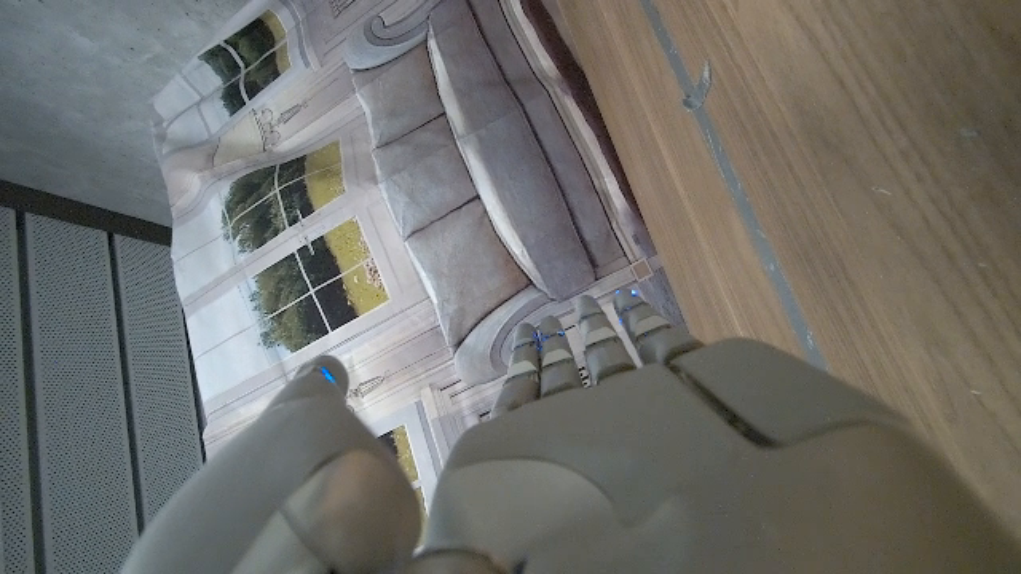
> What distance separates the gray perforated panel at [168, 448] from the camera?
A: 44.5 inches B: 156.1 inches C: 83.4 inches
A
